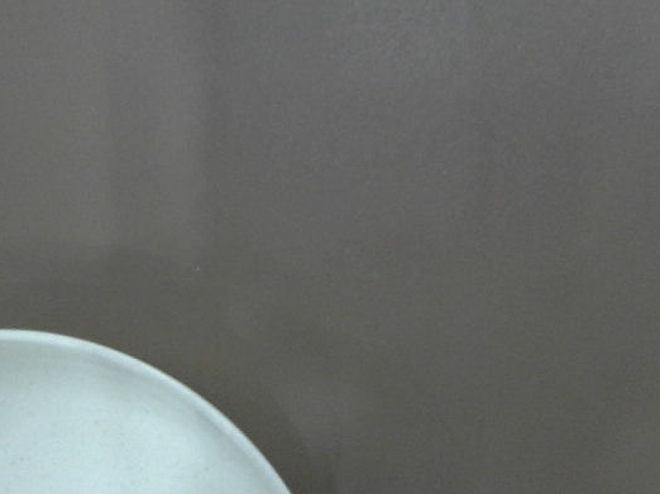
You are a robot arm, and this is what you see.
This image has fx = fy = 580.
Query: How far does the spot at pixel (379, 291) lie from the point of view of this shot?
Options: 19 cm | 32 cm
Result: 19 cm
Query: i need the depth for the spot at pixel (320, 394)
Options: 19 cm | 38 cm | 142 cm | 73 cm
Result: 19 cm
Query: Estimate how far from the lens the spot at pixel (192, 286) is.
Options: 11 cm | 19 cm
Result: 19 cm
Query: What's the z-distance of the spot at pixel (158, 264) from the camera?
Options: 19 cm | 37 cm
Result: 19 cm
